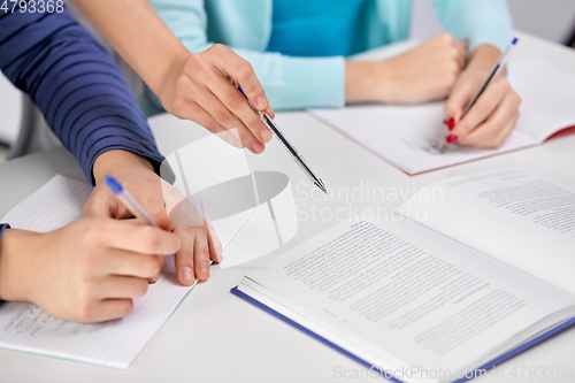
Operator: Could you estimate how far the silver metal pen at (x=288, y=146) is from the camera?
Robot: Its depth is about 25.5 in.
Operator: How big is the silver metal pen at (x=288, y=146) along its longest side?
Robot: Roughly 5.1 in at its longest.
